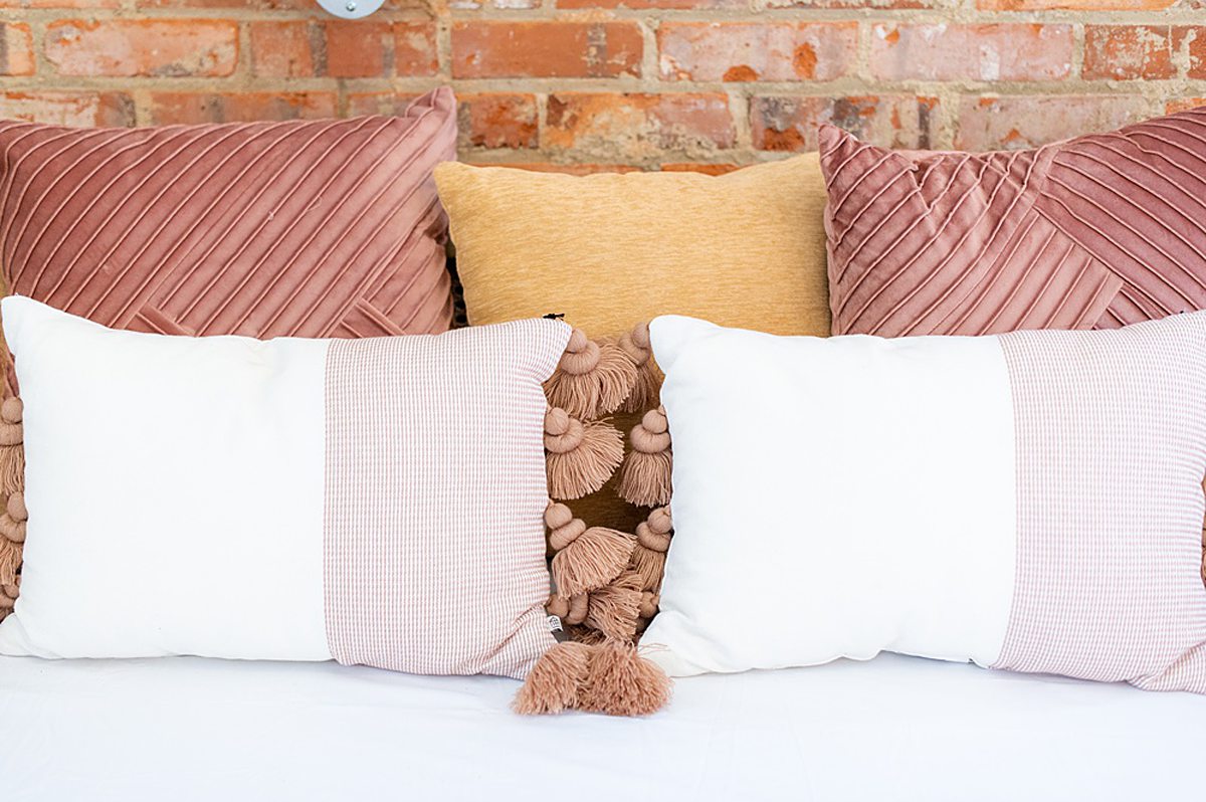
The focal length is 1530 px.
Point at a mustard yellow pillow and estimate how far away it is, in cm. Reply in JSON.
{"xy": [641, 247], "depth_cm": 136.7}
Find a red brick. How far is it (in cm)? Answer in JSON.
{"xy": [756, 50], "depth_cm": 159.4}
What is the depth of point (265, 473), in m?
1.175
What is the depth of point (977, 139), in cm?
161.5
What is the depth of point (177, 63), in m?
1.597
